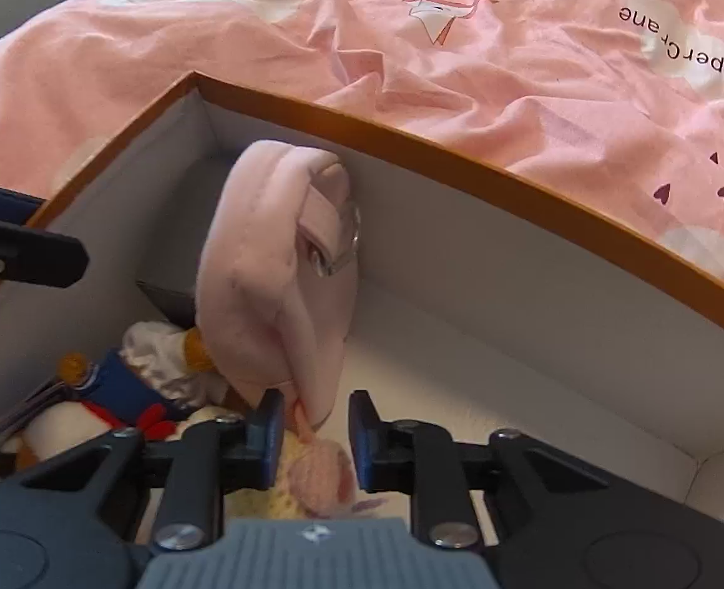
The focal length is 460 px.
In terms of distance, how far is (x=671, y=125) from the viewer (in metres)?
0.332

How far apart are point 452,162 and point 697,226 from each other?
0.198 metres

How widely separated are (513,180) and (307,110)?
7.9 cm

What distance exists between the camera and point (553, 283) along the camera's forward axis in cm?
16.4

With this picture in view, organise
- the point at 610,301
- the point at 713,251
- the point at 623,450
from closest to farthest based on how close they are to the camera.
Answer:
1. the point at 610,301
2. the point at 623,450
3. the point at 713,251

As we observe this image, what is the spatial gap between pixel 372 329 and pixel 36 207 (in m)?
0.168

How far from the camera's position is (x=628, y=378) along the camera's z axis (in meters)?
0.179

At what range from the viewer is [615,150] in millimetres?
254

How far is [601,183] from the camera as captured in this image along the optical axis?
255 millimetres

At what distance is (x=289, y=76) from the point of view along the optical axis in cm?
30.8

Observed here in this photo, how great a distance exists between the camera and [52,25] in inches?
9.84

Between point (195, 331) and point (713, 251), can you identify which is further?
point (713, 251)

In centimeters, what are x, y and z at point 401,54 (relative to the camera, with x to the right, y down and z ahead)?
(3.4, -18.4, 32.7)

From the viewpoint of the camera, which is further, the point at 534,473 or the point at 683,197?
the point at 683,197

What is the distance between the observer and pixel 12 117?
0.209 metres

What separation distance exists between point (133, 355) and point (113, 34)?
0.247m

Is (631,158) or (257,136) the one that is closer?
(257,136)

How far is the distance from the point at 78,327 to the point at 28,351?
0.028m

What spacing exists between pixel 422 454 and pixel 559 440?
150 millimetres

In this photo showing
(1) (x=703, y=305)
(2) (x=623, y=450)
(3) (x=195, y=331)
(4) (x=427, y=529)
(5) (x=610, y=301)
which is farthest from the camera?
(2) (x=623, y=450)

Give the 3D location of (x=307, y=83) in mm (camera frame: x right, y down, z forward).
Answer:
(-37, -150, 309)

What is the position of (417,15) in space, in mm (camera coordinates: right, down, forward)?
(57, -256, 375)

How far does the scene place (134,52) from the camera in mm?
260
